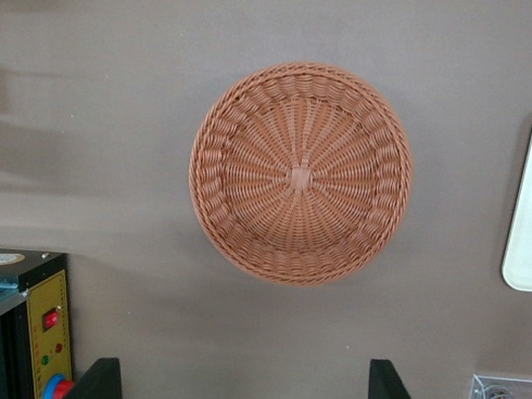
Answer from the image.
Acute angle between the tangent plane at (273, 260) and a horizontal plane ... 53 deg
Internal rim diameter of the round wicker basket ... 10.8 inches
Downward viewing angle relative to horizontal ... 81 deg
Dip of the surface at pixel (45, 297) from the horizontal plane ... 90 deg
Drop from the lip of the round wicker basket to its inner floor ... 1.7 inches
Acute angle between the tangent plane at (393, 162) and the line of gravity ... 35 deg
